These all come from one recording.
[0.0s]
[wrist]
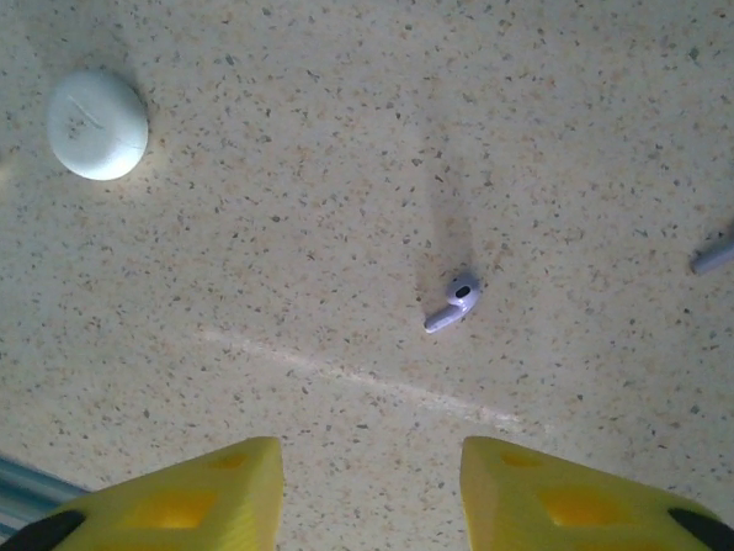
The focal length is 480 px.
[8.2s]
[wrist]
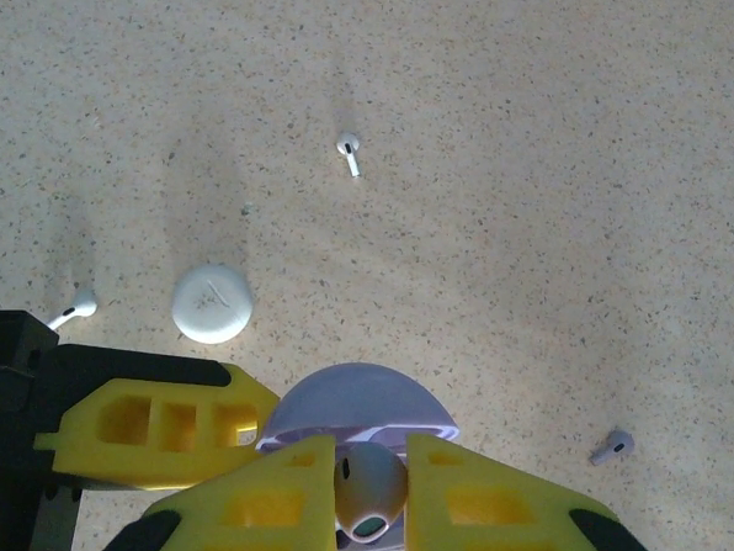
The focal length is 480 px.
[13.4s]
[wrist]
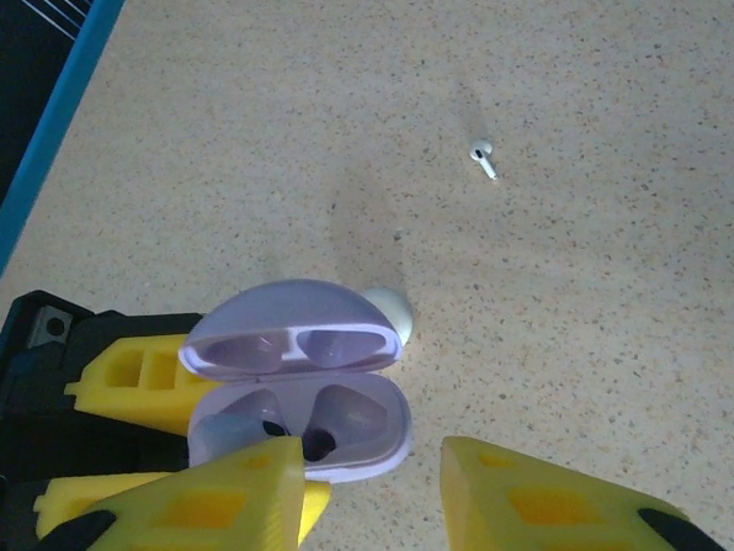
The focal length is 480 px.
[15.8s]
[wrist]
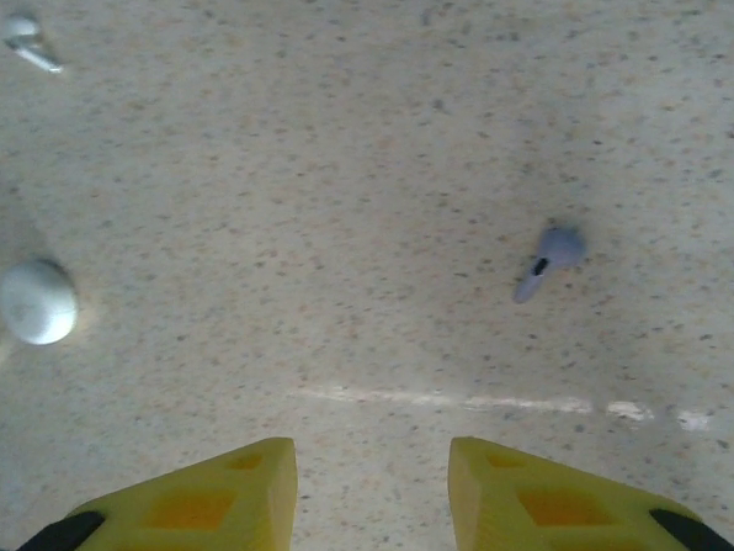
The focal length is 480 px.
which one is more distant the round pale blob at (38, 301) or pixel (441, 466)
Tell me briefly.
Looks like the round pale blob at (38, 301).
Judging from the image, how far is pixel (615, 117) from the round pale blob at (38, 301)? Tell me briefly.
About 29.8 centimeters.
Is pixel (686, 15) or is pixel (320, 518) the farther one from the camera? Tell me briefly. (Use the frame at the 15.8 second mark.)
Pixel (320, 518).
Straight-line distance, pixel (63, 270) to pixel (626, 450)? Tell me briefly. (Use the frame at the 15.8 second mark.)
The distance is about 30.9 centimeters.
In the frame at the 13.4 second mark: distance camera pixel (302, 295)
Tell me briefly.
Somewhere near 10.2 centimeters.
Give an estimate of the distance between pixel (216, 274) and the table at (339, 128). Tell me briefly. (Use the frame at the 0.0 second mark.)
Roughly 9.4 centimeters in a straight line.
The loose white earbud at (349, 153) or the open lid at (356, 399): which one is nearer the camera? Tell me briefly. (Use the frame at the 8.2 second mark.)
The open lid is in front.
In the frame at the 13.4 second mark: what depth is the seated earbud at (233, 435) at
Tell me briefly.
Depth: 9.4 centimeters.
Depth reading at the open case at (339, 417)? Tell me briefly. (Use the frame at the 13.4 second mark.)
It's about 10.4 centimeters away.
